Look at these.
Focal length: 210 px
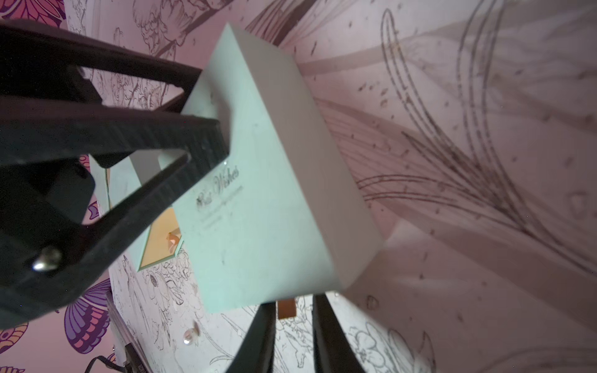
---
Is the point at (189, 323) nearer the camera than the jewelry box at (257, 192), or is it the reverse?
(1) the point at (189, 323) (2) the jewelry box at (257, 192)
2
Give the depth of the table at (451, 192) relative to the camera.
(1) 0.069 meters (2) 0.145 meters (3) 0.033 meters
1
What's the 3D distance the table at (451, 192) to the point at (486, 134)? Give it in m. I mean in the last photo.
0.018 meters
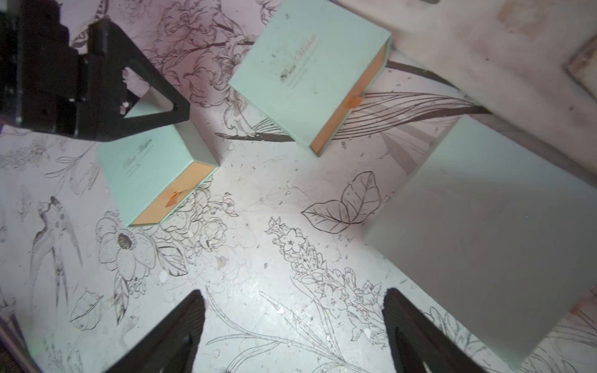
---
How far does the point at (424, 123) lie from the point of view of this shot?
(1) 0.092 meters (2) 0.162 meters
2
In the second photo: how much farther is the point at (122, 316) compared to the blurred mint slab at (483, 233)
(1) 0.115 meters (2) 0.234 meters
1
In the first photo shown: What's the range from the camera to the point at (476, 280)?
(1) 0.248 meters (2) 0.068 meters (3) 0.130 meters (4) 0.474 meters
2
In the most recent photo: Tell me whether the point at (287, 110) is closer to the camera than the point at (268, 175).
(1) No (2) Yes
2
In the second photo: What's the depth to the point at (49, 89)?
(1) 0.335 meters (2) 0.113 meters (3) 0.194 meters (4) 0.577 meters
2
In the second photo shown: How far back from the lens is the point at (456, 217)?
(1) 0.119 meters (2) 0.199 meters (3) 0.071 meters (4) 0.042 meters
1
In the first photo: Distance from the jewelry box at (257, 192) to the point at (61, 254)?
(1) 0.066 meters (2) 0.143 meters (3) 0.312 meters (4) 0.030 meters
1
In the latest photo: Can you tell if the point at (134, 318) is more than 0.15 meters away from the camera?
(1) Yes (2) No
1
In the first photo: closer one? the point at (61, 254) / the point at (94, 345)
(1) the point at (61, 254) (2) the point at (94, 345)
1
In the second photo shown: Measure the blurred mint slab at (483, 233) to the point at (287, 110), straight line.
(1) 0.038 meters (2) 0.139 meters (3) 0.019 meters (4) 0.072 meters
2
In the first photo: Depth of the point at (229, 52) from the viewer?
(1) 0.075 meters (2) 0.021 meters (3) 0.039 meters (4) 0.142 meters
1
